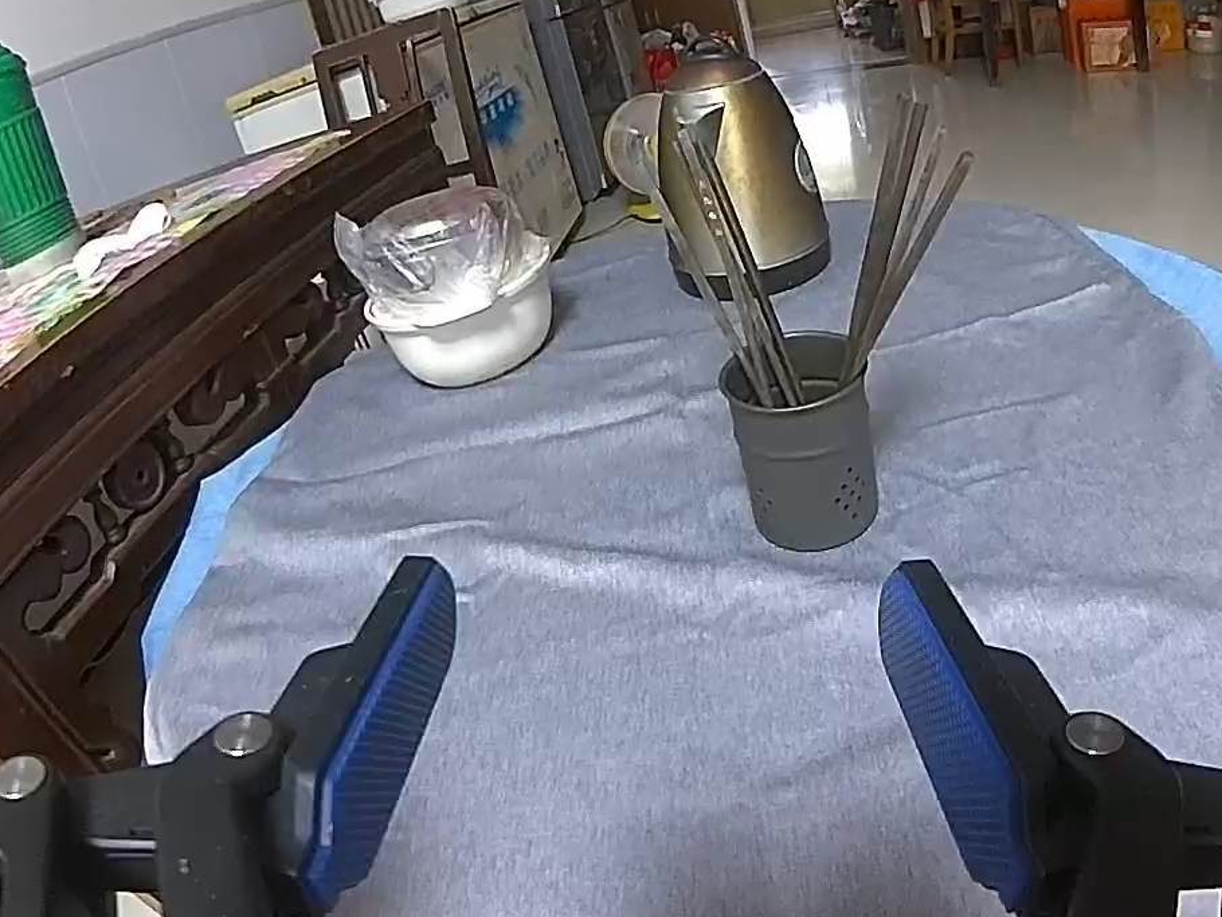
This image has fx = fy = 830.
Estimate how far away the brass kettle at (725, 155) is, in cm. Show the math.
Real span ≈ 22.4 cm
Opposite edges: (688, 61), (780, 290)
Span in pixels = √((780 - 688)² + (290 - 61)²) = 247 px
Distance from the camera = focal length × real span / span in pixels = 830 × 22.4 / 247 = 75.3 cm
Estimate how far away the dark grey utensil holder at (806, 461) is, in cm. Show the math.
Real span ≈ 7.0 cm
Opposite edges: (741, 459), (870, 426)
Span in pixels = √((870 - 741)² + (459 - 426)²) = 133 px
Distance from the camera = focal length × real span / span in pixels = 830 × 7.0 / 133 = 43.7 cm
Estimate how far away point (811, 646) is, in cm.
38.9
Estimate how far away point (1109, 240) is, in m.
0.68
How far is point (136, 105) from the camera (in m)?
1.69
